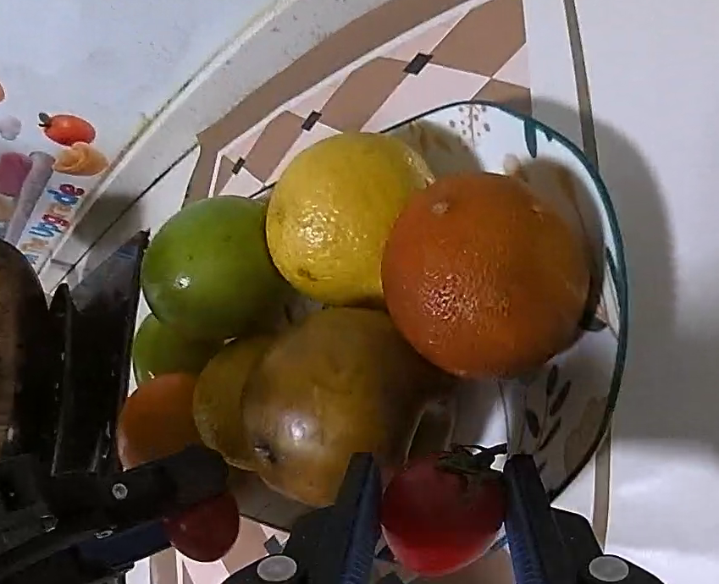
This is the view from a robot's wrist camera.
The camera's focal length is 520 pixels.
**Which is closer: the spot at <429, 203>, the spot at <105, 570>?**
I'd say the spot at <429, 203>.

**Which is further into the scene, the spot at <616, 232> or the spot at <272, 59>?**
Looks like the spot at <272, 59>.

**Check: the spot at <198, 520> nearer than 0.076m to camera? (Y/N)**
N

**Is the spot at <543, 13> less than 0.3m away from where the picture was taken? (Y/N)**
Y

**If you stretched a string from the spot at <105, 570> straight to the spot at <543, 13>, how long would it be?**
Around 0.282m, point to point.

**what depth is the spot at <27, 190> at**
0.552m.

